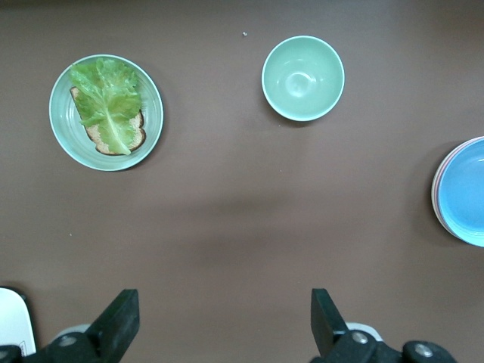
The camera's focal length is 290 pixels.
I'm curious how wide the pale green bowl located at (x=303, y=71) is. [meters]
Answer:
0.133
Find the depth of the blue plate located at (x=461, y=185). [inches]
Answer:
21.3
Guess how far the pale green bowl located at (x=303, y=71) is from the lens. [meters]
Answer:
0.503
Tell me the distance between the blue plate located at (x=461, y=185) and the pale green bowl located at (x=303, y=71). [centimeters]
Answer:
36.4
